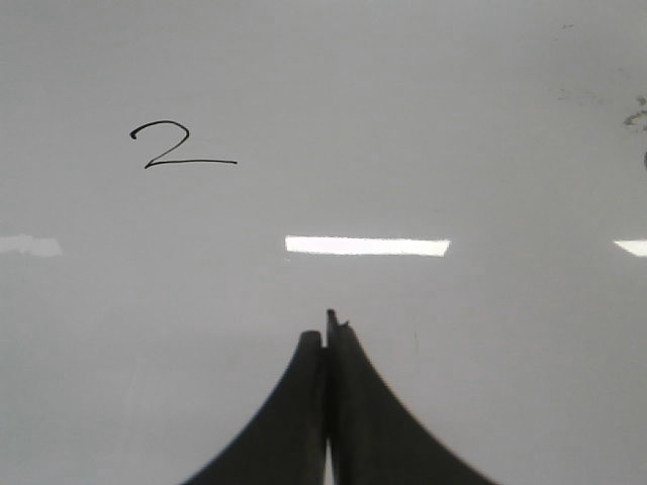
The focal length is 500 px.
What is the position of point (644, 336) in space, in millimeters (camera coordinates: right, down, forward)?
(230, 75, 356)

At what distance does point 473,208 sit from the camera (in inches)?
14.51

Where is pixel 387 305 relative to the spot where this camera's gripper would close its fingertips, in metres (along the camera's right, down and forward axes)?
(0.046, 0.022, 0.245)

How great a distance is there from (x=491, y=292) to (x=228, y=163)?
8.51 inches

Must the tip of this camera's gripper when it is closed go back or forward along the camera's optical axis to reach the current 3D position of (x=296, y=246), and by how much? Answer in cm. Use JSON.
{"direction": "forward", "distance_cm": 25.2}

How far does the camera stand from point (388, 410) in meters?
0.079

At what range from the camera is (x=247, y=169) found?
37.6 centimetres

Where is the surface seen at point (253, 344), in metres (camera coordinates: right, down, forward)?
(-0.049, 0.082, 0.361)

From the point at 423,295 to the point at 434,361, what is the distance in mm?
47

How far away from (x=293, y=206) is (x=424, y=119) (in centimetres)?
11.9

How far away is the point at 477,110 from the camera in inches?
14.86

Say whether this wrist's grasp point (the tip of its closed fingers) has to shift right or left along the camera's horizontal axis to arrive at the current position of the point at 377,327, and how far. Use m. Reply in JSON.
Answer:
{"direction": "right", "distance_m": 0.038}

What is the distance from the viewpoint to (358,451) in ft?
0.223

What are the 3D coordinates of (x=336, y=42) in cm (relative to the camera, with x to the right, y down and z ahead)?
(1.2, -14.5, 38.6)

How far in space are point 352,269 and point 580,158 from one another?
188 mm

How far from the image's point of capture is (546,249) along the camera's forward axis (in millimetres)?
364

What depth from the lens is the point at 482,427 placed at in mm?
351

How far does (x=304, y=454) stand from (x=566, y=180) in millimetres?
360

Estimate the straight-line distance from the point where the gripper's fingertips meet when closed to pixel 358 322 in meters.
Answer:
0.248

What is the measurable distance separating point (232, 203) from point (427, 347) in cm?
17.7

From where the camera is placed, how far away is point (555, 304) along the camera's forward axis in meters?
0.360

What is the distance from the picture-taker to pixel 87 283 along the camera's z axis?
369mm
